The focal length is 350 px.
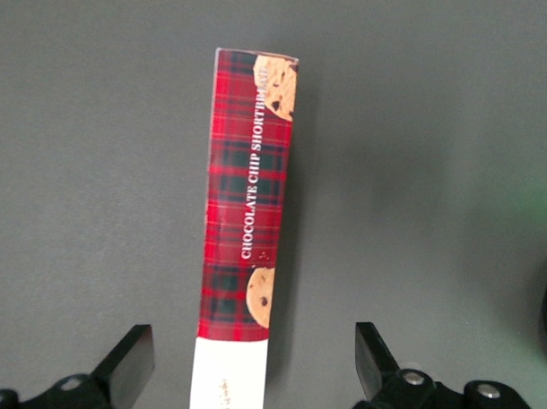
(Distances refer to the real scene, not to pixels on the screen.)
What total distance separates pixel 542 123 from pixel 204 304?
299 mm

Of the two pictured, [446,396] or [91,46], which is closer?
[446,396]

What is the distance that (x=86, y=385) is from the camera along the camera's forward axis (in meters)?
0.103

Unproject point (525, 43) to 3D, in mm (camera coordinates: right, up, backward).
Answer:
(198, 126, -272)

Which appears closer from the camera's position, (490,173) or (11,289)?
(11,289)

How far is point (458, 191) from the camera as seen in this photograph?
277 mm

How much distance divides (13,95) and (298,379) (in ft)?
0.936

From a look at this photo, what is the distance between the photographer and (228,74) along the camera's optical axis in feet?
0.535

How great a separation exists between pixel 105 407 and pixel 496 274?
309mm

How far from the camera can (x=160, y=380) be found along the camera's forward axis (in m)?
0.257

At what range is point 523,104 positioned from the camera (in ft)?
0.910

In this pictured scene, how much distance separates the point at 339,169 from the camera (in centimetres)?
26.1

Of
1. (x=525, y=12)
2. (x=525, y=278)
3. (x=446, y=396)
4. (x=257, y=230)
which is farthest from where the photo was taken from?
(x=525, y=278)

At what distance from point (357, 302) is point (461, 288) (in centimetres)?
9.2

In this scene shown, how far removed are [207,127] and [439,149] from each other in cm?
17.9

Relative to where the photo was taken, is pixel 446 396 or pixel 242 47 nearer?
pixel 446 396

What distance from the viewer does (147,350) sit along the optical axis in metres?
0.142

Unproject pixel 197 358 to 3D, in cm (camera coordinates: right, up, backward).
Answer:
(-3.8, -7.8, -17.4)

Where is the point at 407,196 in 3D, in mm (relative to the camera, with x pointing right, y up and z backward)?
(105, 6, -271)

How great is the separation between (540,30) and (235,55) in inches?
10.23

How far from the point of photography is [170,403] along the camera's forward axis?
0.853 feet

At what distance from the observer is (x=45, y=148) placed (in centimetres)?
23.2

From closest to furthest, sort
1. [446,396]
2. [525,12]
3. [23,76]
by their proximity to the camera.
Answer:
[446,396] < [23,76] < [525,12]
